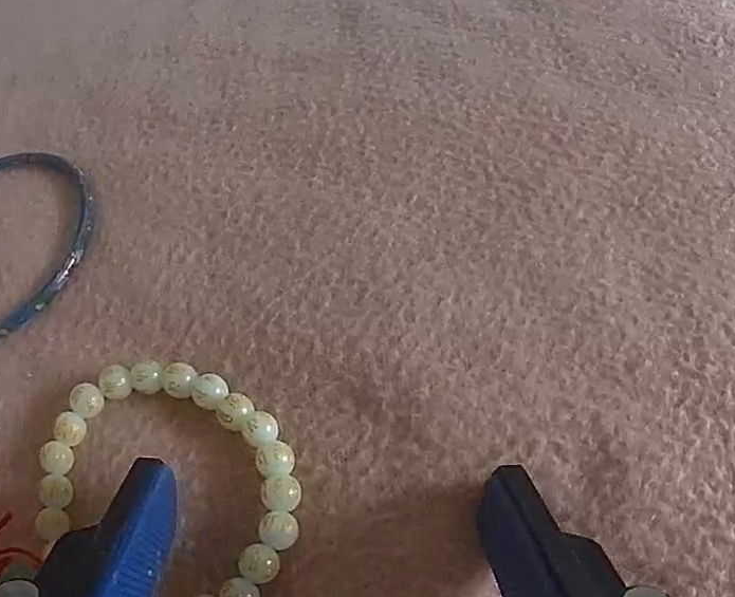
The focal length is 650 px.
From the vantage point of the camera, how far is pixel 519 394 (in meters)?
0.133

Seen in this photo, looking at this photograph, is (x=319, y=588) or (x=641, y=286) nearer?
(x=319, y=588)

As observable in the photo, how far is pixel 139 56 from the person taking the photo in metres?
0.208

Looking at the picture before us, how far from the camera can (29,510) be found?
0.125m

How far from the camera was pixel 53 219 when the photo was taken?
0.169 meters

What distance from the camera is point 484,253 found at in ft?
0.500

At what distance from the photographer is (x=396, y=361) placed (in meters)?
0.139

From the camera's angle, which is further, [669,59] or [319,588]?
[669,59]

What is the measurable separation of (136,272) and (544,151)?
0.365ft

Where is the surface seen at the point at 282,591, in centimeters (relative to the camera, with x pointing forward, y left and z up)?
(11.5, 1.5, -5.6)

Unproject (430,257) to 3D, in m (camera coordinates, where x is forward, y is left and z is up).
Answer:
(0.153, -0.015, 0.010)

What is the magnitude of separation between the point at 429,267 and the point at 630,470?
6.5cm

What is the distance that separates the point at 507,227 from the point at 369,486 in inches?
2.79

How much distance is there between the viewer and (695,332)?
0.137 metres

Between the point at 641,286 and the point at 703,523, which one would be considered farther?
the point at 641,286

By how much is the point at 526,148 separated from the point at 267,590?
127 mm

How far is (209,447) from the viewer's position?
0.132 meters

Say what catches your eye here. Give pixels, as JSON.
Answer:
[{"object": "pale green bracelet", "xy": [279, 491]}]
